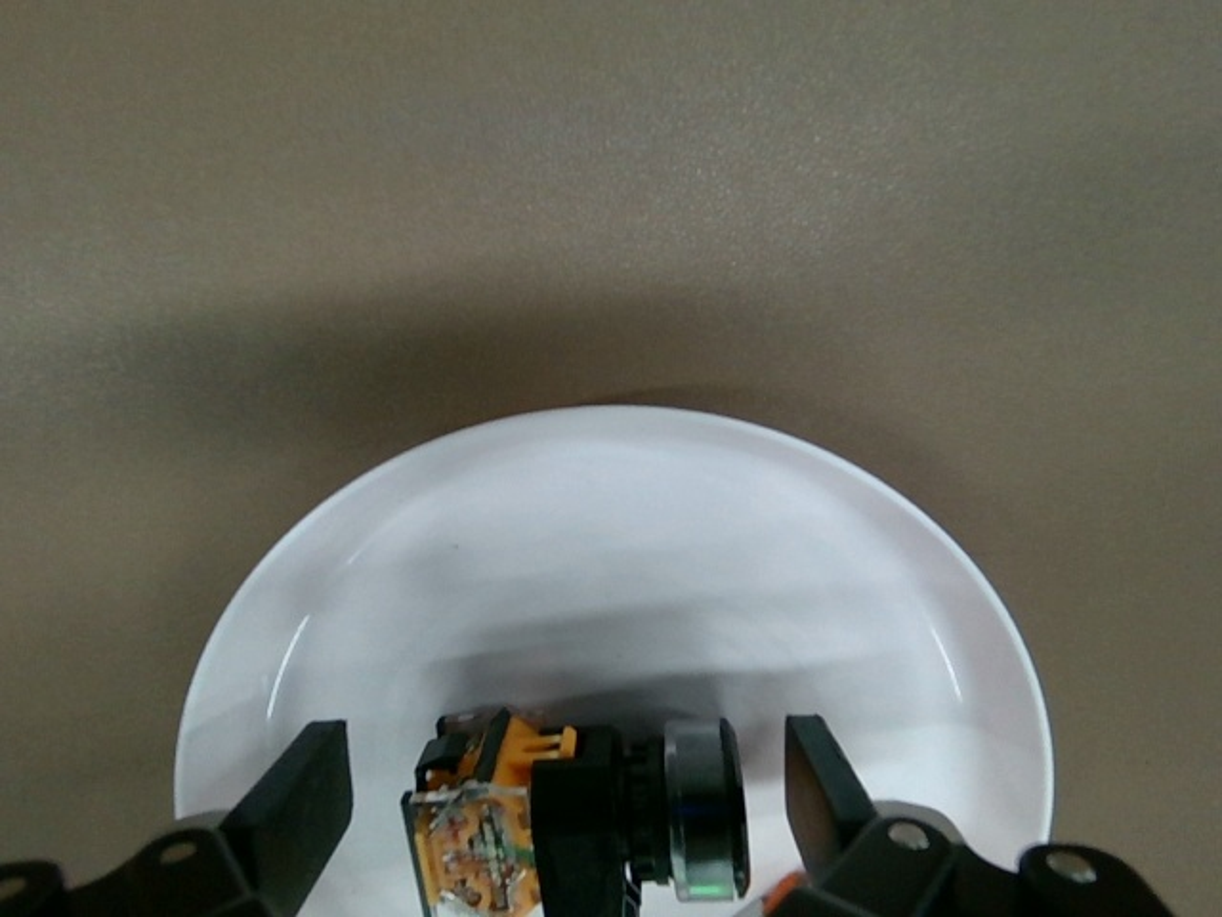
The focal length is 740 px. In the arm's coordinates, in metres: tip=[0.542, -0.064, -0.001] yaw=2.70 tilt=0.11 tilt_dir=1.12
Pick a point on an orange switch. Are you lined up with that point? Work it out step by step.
Orange switch: pixel (575, 812)
Where the gripper would land: (566, 730)
Error right in the picture ≈ 0.003 m
Error up in the picture ≈ -0.006 m
Picture right, in the arm's axes = (cos(yaw), sin(yaw)) = (cos(2.70), sin(2.70)) = (-0.904, 0.427)
Picture up, in the arm's axes = (-sin(yaw), cos(yaw)) = (-0.427, -0.904)
Move = error right × picture right + error up × picture up = 0.003 × (-0.904, 0.427) + (-0.006) × (-0.427, -0.904) = (0.000, 0.007) m
Target = tip + move = (0.542, -0.064) + (0.000, 0.007) = (0.542, -0.057) m
Length of the move = √(0.000² + 0.007²) = 0.007 m
Lined up (within 0.02 m)? 0.007 < 0.02, so yes
